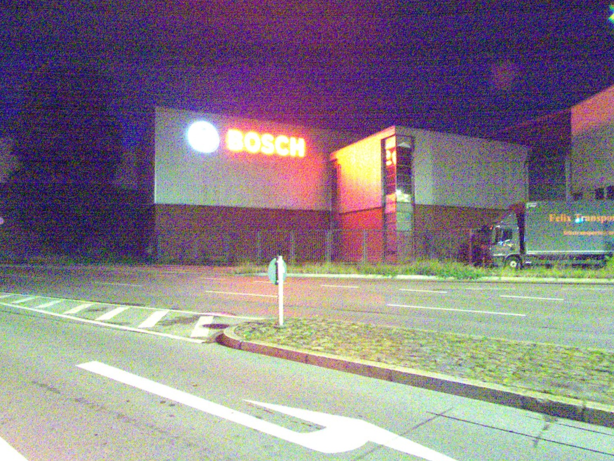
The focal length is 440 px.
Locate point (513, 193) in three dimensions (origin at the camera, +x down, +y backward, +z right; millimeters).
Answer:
(-2970, -36047, 16888)

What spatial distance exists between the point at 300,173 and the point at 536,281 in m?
24.5

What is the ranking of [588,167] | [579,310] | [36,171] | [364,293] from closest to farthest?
[579,310], [364,293], [588,167], [36,171]

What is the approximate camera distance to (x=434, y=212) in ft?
106

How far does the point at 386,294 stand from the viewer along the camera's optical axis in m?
12.6

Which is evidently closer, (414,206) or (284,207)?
(414,206)

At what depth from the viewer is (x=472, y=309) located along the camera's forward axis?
9.61 metres

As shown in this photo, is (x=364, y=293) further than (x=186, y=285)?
No

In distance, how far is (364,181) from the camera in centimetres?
3455

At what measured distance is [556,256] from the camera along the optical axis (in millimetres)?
20146

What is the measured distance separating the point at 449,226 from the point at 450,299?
907 inches

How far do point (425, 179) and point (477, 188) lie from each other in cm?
511

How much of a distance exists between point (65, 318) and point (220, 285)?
7380mm

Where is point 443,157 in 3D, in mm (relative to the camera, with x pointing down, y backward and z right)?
(-5295, -33093, 10262)

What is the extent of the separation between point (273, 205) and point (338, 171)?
6.25m

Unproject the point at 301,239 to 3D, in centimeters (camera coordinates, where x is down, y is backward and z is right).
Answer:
(72, -3873, -50)

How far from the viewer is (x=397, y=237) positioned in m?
31.2

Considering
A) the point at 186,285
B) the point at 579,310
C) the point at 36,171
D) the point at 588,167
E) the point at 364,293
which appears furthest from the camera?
the point at 36,171

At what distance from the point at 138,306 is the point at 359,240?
85.8 ft

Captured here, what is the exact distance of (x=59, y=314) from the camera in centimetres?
935

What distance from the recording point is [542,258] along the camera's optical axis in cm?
2033

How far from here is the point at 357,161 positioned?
117 feet

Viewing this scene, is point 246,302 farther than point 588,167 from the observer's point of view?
No
